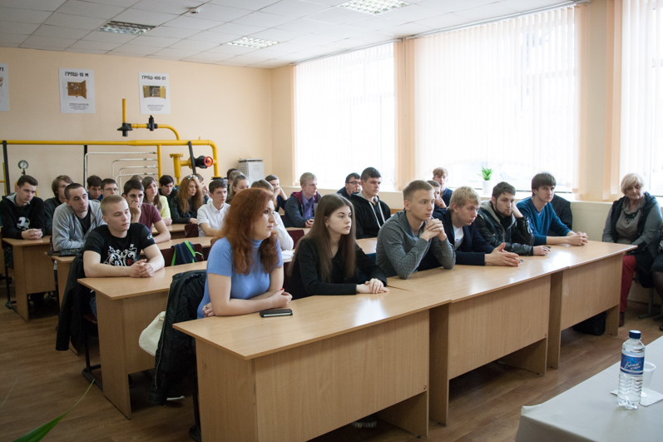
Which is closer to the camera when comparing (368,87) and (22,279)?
(22,279)

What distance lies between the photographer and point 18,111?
7574 millimetres

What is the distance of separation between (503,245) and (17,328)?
4316 mm

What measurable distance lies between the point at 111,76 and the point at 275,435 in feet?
25.3

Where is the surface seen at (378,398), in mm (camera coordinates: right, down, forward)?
(221, 840, 2443)

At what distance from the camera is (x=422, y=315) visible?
103 inches

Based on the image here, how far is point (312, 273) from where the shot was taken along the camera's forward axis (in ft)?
9.31

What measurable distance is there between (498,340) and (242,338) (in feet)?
5.64

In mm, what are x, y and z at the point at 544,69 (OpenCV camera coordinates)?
(2457, -1747, 5943)

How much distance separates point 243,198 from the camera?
2.48m

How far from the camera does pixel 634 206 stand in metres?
4.94

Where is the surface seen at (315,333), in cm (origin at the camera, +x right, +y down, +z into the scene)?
(-6, 46, 212)

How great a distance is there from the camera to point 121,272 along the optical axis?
128 inches

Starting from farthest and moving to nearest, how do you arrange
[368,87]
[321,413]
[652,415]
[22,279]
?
[368,87] → [22,279] → [321,413] → [652,415]

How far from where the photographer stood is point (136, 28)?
6.72 meters

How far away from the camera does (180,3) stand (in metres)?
5.63

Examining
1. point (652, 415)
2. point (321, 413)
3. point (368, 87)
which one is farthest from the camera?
point (368, 87)

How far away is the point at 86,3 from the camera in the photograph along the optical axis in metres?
5.55

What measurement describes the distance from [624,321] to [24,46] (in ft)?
27.2

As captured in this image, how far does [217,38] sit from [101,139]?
101 inches

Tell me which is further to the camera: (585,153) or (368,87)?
(368,87)

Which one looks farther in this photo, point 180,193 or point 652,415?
point 180,193

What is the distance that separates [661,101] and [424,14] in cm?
275
